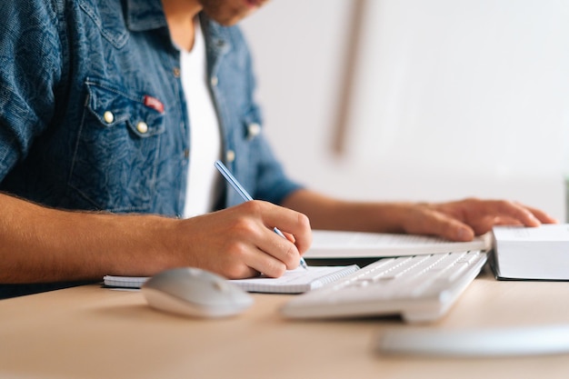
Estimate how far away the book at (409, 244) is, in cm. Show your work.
Endpoints: (310, 245), (491, 244)
Physical size ≈ 25.8 cm
Size in pixels = √((491 − 310)² + (245 − 244)²) = 181 px
Focal length ≈ 690 px
Distance from the camera = focal length × physical size ÷ size in pixels = 690 × 25.8 ÷ 181 = 98.4 cm
